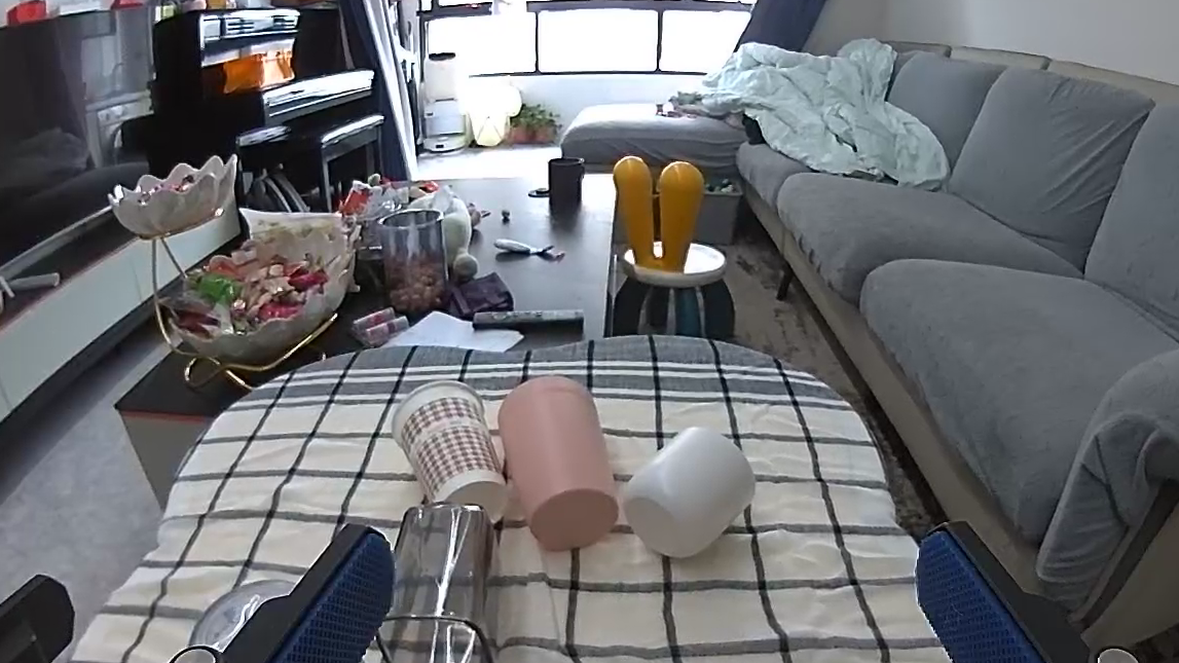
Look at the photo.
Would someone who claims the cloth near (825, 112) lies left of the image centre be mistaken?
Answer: yes
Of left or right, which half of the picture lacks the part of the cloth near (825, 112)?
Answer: left
